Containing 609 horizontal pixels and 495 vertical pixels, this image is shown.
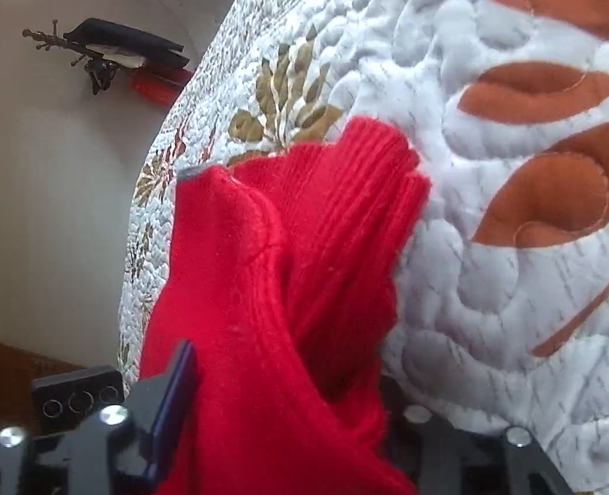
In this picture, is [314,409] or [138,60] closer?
[314,409]

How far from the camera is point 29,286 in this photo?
1.965 m

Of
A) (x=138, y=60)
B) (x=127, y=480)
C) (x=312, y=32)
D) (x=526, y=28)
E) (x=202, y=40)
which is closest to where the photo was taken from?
(x=127, y=480)

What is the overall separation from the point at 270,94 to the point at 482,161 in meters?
0.185

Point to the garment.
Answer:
[278, 345]

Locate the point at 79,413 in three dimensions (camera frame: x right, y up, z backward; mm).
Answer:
(-182, -137, -227)

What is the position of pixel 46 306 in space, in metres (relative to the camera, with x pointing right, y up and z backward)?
(-1.841, -0.412, -2.048)

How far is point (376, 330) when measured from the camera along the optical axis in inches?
3.82

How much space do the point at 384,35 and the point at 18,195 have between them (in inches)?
103.88

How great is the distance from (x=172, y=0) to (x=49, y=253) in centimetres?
208.0

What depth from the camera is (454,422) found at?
0.292 ft

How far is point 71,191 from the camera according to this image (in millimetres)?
2072

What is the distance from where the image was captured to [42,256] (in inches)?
78.87

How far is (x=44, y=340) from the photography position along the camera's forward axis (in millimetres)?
2053

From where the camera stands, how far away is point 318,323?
92mm

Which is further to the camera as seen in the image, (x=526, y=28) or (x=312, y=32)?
(x=312, y=32)

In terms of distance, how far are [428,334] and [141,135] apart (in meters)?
2.633

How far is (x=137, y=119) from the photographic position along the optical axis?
88.71 inches
